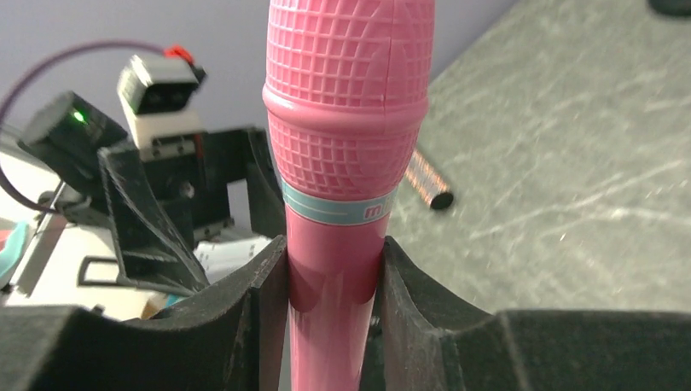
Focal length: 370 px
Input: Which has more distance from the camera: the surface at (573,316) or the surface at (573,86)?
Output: The surface at (573,86).
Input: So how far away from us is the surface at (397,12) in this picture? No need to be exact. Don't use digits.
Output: Eight centimetres.
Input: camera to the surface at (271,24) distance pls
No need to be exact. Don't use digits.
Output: Eight centimetres.
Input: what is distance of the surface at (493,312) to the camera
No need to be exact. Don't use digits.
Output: Forty-three centimetres.
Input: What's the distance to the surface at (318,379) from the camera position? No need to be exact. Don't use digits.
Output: Fifteen centimetres.
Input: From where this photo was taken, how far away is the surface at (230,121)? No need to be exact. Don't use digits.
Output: Sixty-seven centimetres.
